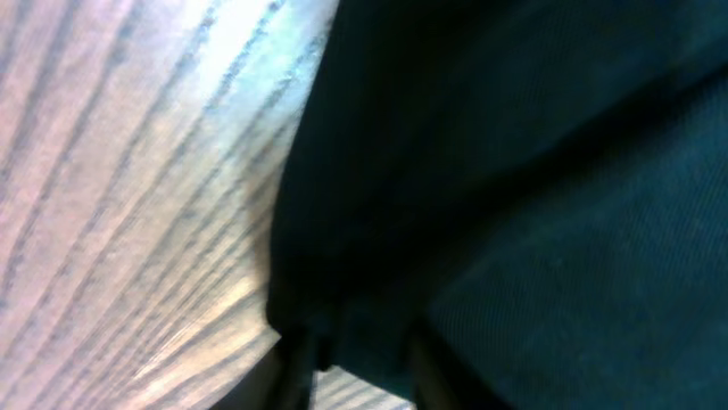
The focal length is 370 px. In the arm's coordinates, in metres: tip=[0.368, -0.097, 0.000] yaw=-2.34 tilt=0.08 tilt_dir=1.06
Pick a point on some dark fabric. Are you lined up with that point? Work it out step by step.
Dark fabric: at (504, 186)
Where the gripper would land: (360, 336)
Error right in the picture ≈ 0.031 m
Error up in the picture ≈ 0.041 m
Picture right, in the arm's axes = (cos(yaw), sin(yaw)) = (cos(-2.34), sin(-2.34)) = (-0.696, -0.718)
Picture up, in the arm's axes = (-sin(yaw), cos(yaw)) = (0.718, -0.696)
Move = error right × picture right + error up × picture up = 0.031 × (-0.696, -0.718) + 0.041 × (0.718, -0.696) = (0.008, -0.051) m
New position = tip + move = (0.368, -0.097) + (0.008, -0.051) = (0.376, -0.148) m
Length of the move = √(0.008² + (-0.051)²) = 0.052 m
Lined up (within 0.02 m)? 0.052 ≥ 0.02, so no
